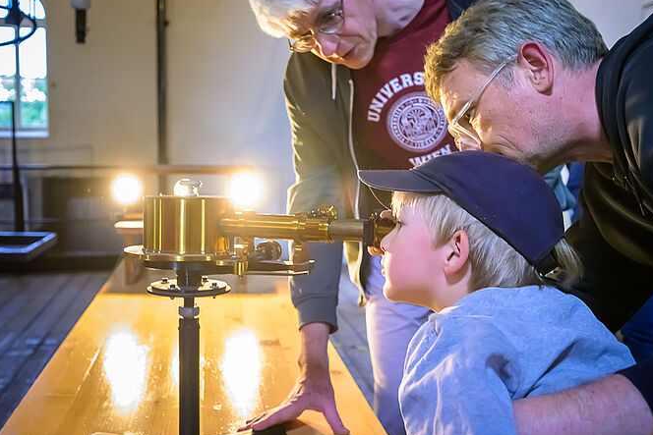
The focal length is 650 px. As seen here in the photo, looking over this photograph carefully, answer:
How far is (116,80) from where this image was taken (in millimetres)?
6544

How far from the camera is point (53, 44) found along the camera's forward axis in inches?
252

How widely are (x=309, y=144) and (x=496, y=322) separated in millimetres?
930

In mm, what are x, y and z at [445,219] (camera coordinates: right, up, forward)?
(145, -2, 797)

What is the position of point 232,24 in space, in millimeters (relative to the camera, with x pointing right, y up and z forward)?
(-915, 1888, 6377)

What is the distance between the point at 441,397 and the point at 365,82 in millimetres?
971

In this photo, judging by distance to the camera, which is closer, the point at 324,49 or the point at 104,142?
the point at 324,49

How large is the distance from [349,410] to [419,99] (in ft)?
2.29

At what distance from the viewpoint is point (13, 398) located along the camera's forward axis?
2.83m

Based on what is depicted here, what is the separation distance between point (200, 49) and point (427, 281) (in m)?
6.06

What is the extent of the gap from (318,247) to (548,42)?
0.71 meters

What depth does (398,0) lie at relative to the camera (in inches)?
53.8

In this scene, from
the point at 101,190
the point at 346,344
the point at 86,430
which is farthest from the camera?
the point at 101,190

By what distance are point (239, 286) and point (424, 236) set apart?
1.45 metres

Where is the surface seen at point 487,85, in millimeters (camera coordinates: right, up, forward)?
(214, 175, 864)

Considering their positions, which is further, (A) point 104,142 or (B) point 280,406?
(A) point 104,142

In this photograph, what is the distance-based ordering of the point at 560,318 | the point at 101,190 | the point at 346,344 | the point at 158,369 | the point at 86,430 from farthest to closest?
the point at 101,190 > the point at 346,344 > the point at 158,369 > the point at 86,430 > the point at 560,318

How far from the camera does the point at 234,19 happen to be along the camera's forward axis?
6.37m

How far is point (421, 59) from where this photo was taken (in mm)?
1416

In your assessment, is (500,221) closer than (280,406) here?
Yes

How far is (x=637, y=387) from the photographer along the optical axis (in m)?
0.56

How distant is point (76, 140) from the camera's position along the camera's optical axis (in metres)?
6.59

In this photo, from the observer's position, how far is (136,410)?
3.32 ft
